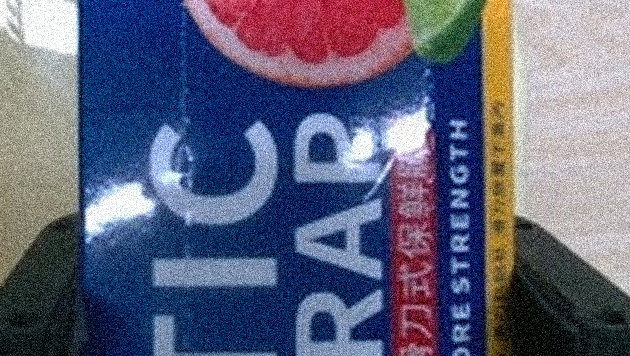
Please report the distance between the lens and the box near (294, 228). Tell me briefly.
8.2 centimeters.
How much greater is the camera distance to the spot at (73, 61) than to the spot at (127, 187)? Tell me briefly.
20.4 centimeters more distance.
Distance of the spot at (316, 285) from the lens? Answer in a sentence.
It's roughly 8.2 centimeters from the lens.
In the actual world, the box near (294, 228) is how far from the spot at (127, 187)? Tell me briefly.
Around 2.1 centimeters.
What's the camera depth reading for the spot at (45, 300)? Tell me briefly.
Around 7.3 centimeters.
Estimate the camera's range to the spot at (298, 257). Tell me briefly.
Roughly 8.2 centimeters from the viewpoint.
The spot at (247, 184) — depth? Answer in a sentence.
It's about 8.2 centimeters away.
